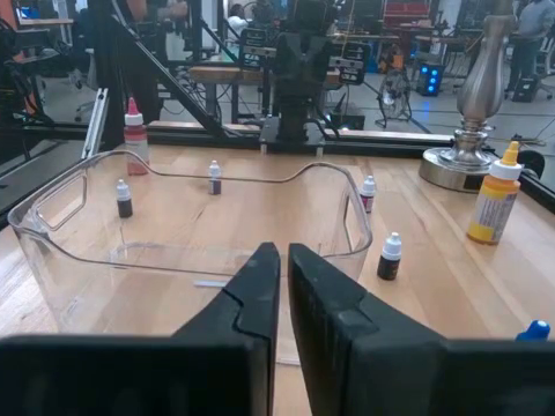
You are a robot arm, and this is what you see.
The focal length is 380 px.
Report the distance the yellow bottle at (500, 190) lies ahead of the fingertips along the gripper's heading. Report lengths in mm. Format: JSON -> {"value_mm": 294}
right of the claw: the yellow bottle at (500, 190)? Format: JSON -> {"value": true}
